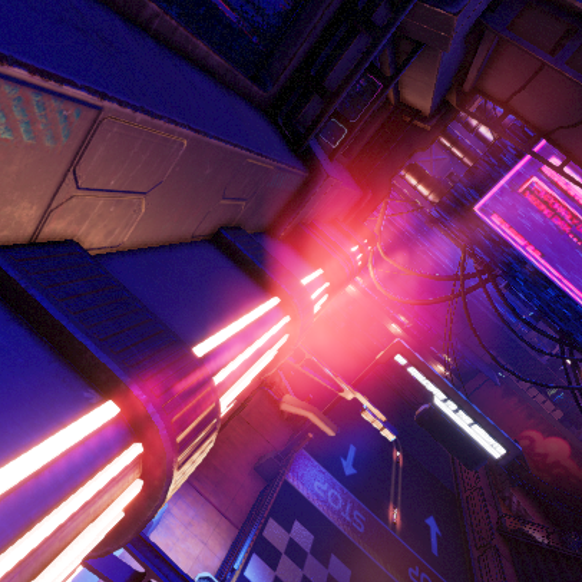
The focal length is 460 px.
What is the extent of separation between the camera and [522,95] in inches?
285

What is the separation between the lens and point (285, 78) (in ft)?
12.3

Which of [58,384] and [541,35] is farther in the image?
[541,35]

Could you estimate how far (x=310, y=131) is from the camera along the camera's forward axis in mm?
3956

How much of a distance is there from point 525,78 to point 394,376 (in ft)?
110

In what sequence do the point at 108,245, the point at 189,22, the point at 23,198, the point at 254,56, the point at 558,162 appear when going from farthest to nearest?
the point at 558,162, the point at 254,56, the point at 189,22, the point at 108,245, the point at 23,198

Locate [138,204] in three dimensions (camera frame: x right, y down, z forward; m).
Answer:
(-0.66, -0.37, 2.00)

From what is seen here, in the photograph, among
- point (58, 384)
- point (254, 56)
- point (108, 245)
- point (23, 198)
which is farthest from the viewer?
point (254, 56)

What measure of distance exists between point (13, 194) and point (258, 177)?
1.90m

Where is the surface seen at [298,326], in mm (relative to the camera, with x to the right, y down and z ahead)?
(49, 253, 3131)

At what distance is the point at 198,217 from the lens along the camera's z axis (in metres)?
2.70

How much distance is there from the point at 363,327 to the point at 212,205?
3769 cm

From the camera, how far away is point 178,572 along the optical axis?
2.94 metres

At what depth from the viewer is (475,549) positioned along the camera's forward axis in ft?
77.0

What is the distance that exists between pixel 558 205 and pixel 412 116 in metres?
7.19

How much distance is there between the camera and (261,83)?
368cm

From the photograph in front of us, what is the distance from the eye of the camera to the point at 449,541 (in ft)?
74.7

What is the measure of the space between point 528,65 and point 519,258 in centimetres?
929

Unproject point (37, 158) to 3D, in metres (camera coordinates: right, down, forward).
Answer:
(-0.73, -0.37, 1.33)

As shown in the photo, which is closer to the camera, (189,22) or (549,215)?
(189,22)

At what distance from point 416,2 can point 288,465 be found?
17650 mm

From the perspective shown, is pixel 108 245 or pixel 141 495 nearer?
pixel 141 495

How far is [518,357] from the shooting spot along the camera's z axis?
132 ft
